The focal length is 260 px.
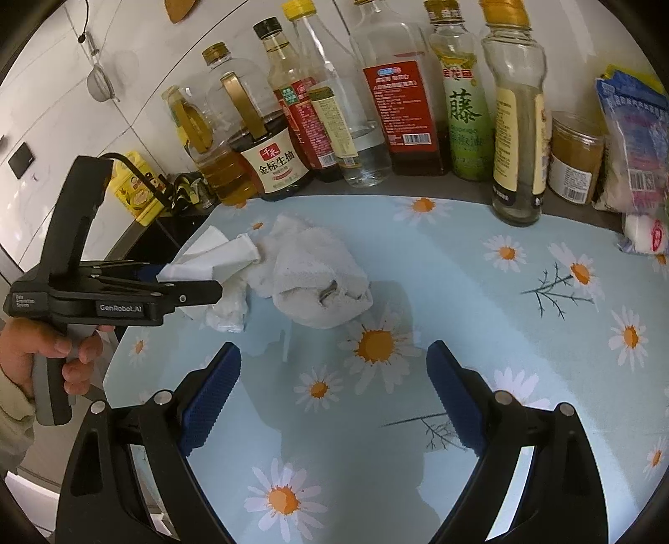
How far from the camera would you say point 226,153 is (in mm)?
357

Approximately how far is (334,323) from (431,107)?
236 millimetres

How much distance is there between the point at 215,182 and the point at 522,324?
1.560ft

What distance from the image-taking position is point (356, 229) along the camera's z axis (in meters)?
0.266

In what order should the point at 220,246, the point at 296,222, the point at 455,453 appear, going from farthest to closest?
the point at 296,222
the point at 220,246
the point at 455,453

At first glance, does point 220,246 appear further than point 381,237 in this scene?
No

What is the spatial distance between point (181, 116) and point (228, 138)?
90 millimetres

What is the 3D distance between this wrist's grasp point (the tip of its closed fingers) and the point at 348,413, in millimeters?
62

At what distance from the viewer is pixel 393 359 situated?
0.169 meters

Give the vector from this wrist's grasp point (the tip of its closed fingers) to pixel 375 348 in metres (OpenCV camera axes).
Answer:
(0.031, 0.015, 0.050)

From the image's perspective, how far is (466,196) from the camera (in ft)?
0.773

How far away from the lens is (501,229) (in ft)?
0.641

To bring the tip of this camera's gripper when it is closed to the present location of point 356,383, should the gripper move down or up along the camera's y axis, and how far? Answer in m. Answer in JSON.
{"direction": "down", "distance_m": 0.037}

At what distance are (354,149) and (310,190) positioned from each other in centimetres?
11.0

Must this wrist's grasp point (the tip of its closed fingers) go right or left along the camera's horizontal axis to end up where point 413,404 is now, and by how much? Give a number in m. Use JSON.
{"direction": "right", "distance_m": 0.052}

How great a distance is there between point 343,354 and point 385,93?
25.3 cm

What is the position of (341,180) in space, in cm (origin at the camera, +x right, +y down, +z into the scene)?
(1.4, -13.5, 33.9)

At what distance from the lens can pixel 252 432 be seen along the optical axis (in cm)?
16.8

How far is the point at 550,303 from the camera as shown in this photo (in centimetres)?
14.0

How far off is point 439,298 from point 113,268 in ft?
0.893

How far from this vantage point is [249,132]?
29.8cm

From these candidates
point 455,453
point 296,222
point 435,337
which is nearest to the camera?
point 455,453

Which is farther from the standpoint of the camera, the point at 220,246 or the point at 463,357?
the point at 220,246

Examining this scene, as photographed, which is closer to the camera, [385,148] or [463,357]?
[463,357]

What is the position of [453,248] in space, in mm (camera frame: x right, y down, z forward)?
(105, -25, 205)

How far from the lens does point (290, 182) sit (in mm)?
347

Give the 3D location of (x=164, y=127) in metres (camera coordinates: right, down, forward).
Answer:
(-0.451, -0.407, 0.494)
